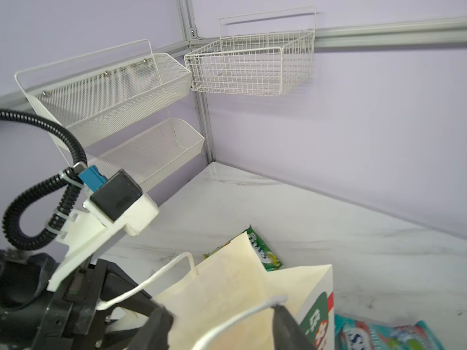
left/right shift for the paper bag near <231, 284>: Right 1.7cm.
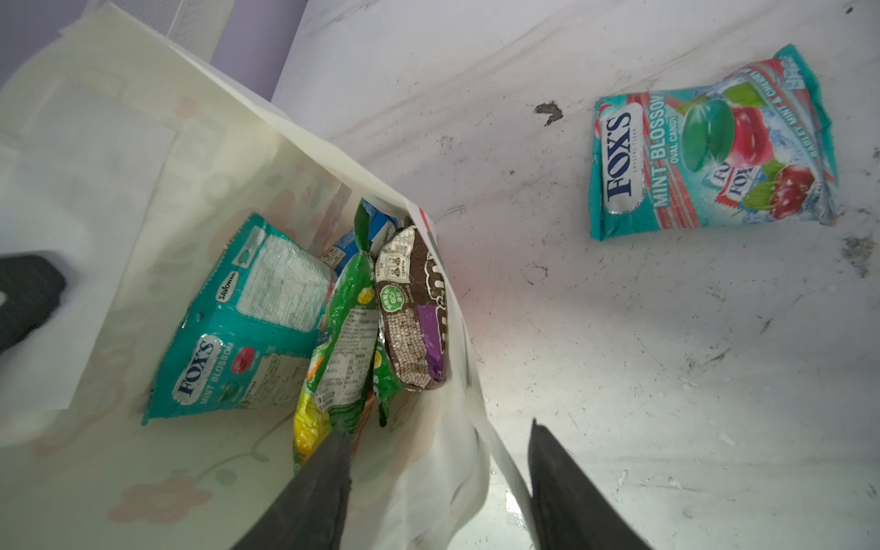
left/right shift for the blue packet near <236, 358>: Left 13.2cm.
